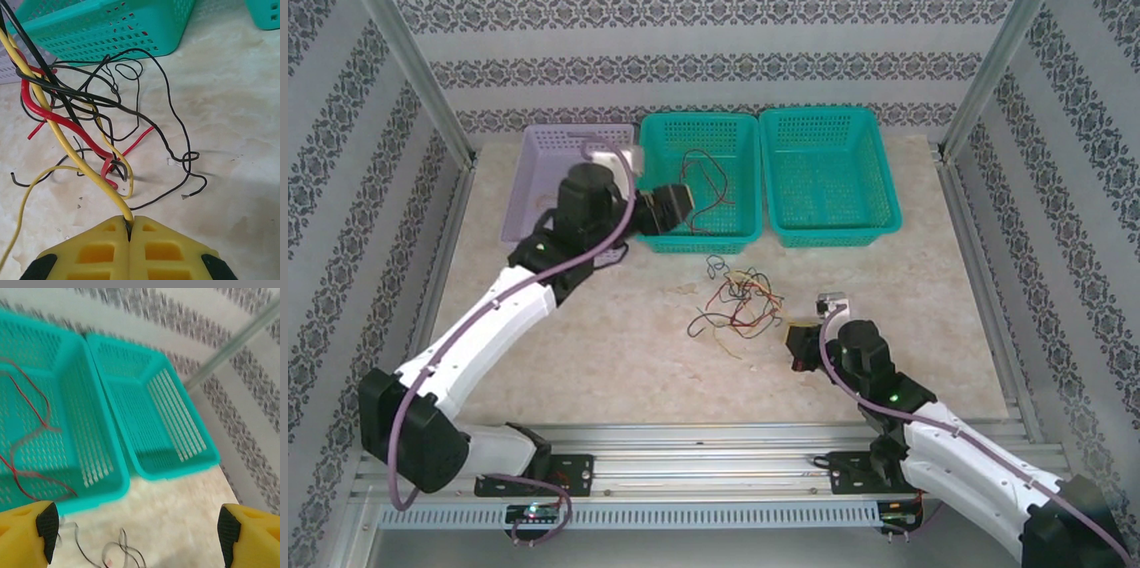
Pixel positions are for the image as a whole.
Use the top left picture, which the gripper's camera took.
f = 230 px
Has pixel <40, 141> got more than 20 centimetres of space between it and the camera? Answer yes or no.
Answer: Yes.
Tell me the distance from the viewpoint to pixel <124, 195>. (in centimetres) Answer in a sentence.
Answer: Pixel <124, 195> appears at a camera distance of 21.5 centimetres.
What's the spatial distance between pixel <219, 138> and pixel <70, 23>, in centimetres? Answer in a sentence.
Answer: distance from pixel <219, 138> to pixel <70, 23> is roughly 20.7 centimetres
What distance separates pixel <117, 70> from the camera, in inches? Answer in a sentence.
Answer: The depth of pixel <117, 70> is 12.6 inches.
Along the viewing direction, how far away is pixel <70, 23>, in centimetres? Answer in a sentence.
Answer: Relative to the camera, pixel <70, 23> sits at a depth of 26.0 centimetres.
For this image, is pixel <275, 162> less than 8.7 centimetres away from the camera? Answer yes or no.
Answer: No.
